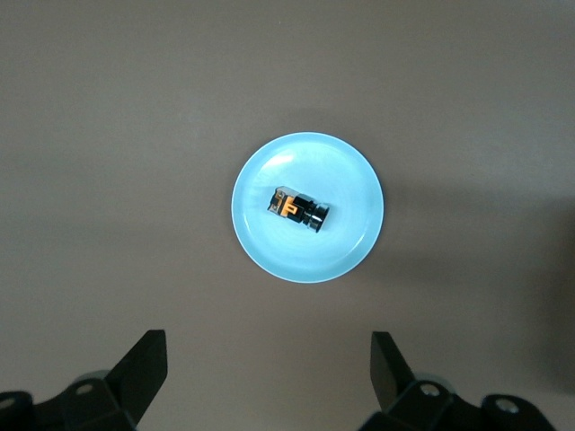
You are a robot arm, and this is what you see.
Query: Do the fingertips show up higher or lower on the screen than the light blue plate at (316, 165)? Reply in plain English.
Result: The fingertips are lower in the image.
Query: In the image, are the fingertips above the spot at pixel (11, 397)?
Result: Yes.
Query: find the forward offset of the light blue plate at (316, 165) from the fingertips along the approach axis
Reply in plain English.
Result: Along the gripper's pointing direction, the light blue plate at (316, 165) lies ahead of the fingertips by 11 inches.
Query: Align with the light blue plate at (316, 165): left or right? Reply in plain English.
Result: To reach the light blue plate at (316, 165), the hand has to go right.
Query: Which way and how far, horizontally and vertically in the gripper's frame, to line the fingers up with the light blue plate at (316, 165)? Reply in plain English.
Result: The in-plane displacement from the gripper axis to the light blue plate at (316, 165) amounts to 2 inches to the right and 4 inches up.
